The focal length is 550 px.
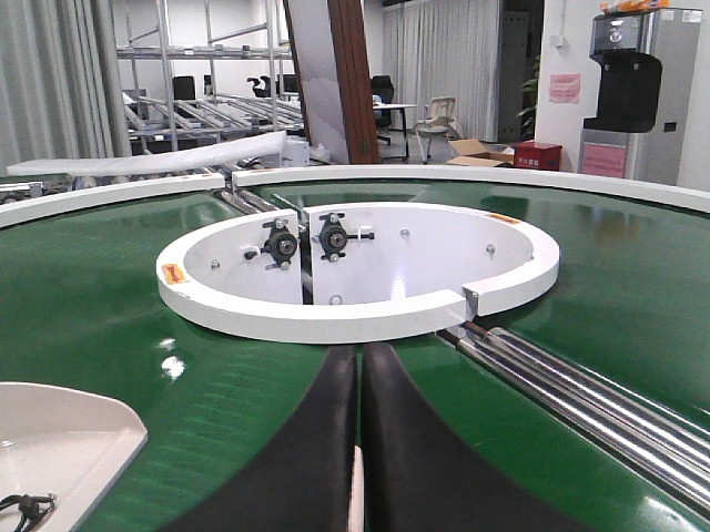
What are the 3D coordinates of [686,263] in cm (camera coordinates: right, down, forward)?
(53.7, 2.6, 90.1)

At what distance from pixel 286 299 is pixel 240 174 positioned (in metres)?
0.571

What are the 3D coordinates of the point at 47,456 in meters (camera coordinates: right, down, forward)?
(-0.259, 0.176, 0.465)

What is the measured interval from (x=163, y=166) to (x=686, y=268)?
1582mm

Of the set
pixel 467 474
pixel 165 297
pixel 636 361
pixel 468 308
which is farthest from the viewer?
pixel 165 297

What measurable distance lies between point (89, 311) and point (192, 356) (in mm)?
219

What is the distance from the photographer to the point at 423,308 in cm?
64.8

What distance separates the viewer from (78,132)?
235.3cm

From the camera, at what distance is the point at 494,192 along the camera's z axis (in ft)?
4.785

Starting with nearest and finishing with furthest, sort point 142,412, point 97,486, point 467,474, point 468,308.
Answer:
1. point 467,474
2. point 97,486
3. point 142,412
4. point 468,308

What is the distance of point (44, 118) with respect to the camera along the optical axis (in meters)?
2.280

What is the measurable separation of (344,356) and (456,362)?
0.520 meters

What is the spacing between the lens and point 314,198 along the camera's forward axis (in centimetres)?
143.5

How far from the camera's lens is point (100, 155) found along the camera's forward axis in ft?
7.882

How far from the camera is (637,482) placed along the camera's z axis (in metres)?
0.424

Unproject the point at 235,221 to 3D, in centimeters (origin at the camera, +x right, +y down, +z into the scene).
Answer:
(-22.8, -5.0, 104.9)

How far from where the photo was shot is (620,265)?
0.899 m

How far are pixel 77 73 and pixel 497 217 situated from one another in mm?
2137

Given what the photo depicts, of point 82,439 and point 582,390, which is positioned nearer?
point 82,439

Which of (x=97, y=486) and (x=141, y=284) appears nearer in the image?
(x=97, y=486)

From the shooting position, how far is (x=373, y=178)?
1.674 meters

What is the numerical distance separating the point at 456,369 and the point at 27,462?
1.331 ft

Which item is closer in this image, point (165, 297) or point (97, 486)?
point (97, 486)
